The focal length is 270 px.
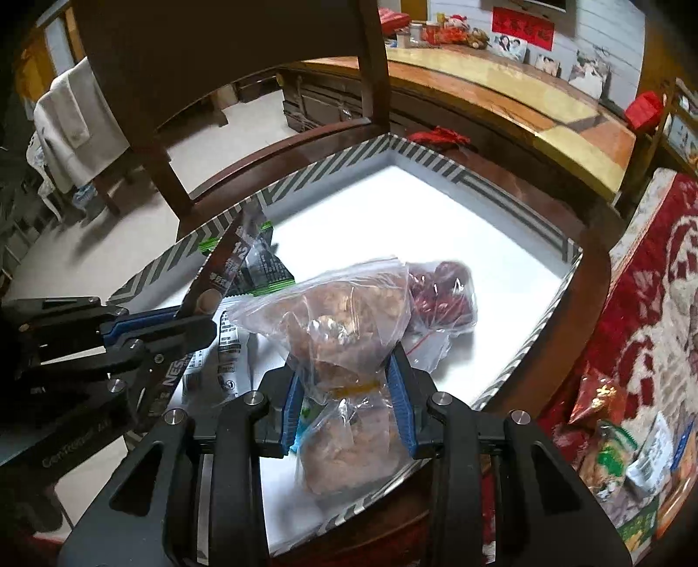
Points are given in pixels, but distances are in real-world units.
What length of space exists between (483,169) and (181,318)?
31.7 cm

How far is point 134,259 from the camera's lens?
87.5cm

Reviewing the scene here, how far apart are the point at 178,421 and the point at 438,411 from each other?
0.259 feet

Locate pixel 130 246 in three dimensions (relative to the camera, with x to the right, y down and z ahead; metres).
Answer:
(-0.978, -0.176, 0.920)

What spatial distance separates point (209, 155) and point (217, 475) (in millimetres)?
1646

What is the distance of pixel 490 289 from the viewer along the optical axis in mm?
176

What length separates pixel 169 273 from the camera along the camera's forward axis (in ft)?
0.647

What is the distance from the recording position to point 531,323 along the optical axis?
155mm

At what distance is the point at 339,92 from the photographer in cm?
74.0

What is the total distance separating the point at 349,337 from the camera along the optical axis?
0.096 metres

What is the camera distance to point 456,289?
0.131 m

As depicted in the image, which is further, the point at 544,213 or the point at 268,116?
the point at 268,116

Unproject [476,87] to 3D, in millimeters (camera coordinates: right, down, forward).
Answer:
(286, -434, 420)

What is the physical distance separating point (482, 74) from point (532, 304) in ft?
2.477

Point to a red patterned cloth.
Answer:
[655, 271]

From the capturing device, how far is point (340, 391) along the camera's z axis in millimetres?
96

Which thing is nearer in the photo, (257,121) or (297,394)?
(297,394)

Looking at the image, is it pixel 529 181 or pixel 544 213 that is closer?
pixel 544 213
